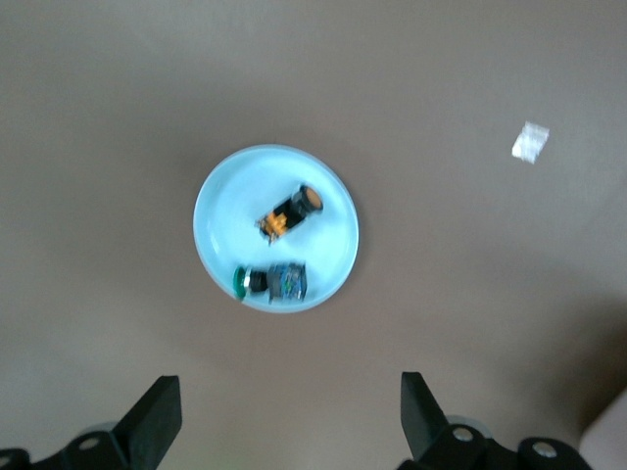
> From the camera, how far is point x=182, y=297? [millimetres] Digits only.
481
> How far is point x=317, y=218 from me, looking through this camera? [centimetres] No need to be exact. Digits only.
42
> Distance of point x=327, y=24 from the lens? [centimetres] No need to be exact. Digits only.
36
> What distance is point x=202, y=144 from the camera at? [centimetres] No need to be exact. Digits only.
42
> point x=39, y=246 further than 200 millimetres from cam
Yes
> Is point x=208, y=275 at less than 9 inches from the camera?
No
